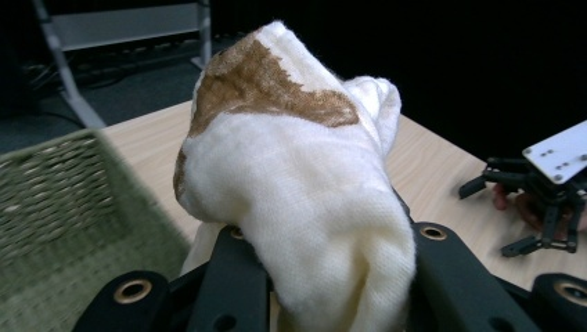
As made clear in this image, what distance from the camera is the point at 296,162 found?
7.5 centimetres

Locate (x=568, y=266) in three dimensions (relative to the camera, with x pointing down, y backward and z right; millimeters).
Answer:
(130, -388, 357)

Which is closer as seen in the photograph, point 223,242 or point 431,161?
point 223,242

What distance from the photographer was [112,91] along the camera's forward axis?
1597mm

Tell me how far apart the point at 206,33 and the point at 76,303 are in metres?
1.73

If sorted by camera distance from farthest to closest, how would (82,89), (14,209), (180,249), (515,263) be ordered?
(82,89), (515,263), (14,209), (180,249)

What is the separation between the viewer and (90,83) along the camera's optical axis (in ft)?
5.28

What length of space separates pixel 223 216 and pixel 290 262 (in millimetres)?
26

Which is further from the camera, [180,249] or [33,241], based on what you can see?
[33,241]

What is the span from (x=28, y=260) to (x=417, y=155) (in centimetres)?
52.5

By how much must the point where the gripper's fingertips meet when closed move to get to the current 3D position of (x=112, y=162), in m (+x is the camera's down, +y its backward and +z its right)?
(-0.011, -0.138, -0.162)

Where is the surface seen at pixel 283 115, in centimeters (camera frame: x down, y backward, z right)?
(-1.4, -8.3, -0.3)

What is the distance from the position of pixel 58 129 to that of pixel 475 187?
1586 mm

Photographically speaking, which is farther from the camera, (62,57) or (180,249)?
(62,57)

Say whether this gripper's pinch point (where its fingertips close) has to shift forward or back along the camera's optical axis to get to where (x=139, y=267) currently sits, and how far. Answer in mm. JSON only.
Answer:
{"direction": "forward", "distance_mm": 181}

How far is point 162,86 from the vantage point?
1.70 metres

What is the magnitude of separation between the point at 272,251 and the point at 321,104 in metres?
0.04

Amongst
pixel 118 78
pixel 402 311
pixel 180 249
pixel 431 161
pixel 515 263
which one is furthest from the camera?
pixel 118 78

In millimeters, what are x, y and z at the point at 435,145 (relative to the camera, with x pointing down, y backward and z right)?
(-36, -537, 254)

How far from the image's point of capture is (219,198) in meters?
0.08

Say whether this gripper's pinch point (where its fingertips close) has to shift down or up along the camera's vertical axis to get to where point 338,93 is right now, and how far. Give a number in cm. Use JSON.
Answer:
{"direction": "up", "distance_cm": 2.9}

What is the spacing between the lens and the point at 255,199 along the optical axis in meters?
0.07

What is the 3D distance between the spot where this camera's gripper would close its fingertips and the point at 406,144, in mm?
455

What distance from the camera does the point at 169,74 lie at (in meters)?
1.81

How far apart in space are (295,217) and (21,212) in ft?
1.00

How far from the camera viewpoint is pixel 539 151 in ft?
1.14

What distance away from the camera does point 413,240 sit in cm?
6.9
